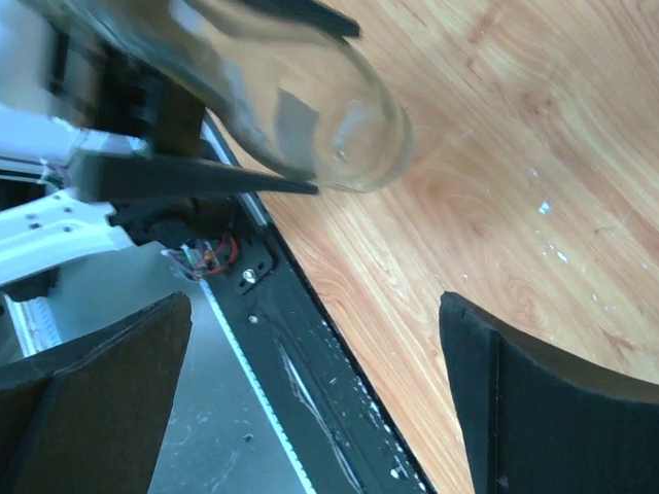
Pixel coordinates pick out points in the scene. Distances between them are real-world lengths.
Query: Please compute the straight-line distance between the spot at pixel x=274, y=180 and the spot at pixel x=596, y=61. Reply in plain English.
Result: The real-world distance between the spot at pixel x=274, y=180 and the spot at pixel x=596, y=61 is approximately 279 millimetres.
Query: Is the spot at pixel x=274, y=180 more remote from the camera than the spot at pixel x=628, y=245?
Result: No.
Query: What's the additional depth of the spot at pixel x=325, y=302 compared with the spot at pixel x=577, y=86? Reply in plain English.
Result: The extra depth of the spot at pixel x=325, y=302 over the spot at pixel x=577, y=86 is 122 millimetres.
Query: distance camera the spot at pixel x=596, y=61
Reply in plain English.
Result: Seen from the camera, the spot at pixel x=596, y=61 lies at a depth of 338 millimetres.
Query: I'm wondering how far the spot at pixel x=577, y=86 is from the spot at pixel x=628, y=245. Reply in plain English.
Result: Measured point to point, the spot at pixel x=628, y=245 and the spot at pixel x=577, y=86 are 130 millimetres apart.
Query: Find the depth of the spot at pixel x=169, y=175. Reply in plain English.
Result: The camera sees the spot at pixel x=169, y=175 at a depth of 207 millimetres.
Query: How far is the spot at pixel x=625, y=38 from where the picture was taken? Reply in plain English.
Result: From the viewpoint of this photo, the spot at pixel x=625, y=38 is 328 millimetres away.
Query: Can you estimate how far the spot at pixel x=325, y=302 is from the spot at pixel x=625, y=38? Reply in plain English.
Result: From the spot at pixel x=625, y=38 to the spot at pixel x=325, y=302 it is 342 millimetres.
